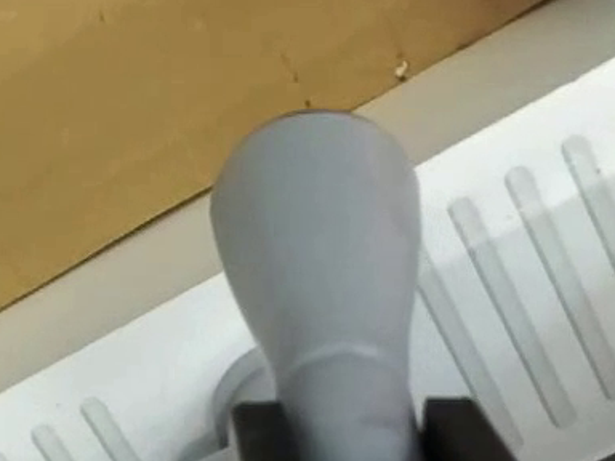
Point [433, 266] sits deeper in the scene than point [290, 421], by 205 millimetres.
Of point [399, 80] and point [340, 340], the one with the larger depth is point [399, 80].
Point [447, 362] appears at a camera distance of 377 millimetres.
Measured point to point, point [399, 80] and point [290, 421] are 306 millimetres apart.
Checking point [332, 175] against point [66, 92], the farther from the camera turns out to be point [66, 92].
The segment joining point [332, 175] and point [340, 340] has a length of 34 millimetres.
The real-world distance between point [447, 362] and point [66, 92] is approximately 172 millimetres.
